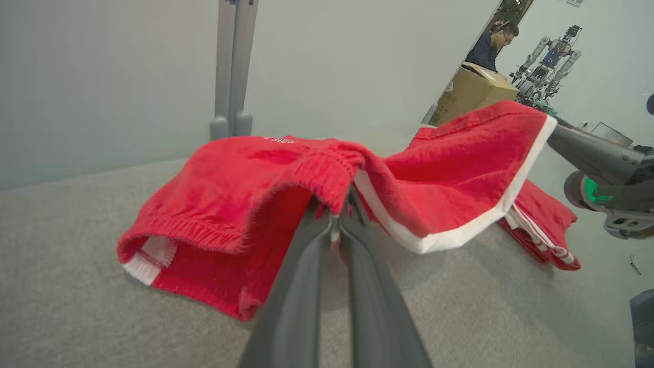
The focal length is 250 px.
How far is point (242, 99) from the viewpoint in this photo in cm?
55.3

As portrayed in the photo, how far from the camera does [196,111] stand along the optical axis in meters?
0.50

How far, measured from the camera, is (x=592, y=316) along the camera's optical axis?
27.4cm

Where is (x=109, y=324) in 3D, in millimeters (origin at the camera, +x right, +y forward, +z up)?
(-122, 134, -84)

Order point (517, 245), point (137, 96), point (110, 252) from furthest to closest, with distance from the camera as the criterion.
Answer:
point (137, 96), point (517, 245), point (110, 252)

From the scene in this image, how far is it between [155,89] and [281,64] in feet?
0.84

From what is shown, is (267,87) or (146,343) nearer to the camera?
(146,343)

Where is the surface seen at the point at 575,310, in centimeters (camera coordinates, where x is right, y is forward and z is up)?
(29.2, 26.9, -15.5)

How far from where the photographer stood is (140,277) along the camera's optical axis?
0.15m

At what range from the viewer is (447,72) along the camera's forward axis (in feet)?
3.25

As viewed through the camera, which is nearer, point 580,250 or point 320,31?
point 580,250

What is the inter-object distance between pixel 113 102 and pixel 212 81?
0.17 m

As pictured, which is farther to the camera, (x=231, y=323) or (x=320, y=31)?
(x=320, y=31)

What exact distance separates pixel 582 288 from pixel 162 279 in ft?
1.56

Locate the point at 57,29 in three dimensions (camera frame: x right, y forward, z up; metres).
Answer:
(-0.347, 0.297, 0.193)

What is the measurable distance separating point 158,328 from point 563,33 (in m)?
3.79

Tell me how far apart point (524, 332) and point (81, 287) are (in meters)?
0.35

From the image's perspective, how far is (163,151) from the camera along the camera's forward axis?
0.51 meters

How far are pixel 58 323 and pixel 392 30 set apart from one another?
0.80 meters

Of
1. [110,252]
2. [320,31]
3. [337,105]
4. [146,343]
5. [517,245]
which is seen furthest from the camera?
[337,105]

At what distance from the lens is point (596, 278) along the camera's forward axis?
0.33 meters

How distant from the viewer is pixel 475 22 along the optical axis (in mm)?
860

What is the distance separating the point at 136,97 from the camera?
418 millimetres
